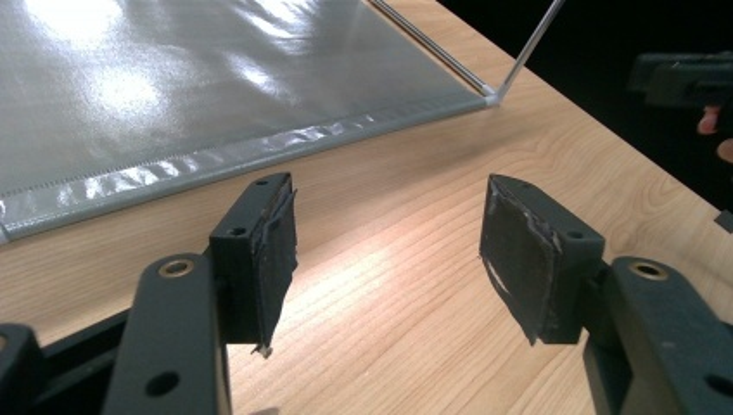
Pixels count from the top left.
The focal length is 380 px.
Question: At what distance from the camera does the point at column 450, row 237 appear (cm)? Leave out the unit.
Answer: 28.1

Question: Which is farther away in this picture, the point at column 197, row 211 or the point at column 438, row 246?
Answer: point at column 438, row 246

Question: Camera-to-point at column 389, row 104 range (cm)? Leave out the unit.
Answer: 36.6

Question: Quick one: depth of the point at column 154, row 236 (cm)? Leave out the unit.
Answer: 20.9

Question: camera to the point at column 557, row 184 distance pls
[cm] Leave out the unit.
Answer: 37.7

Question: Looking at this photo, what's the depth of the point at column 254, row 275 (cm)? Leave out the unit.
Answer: 7.8

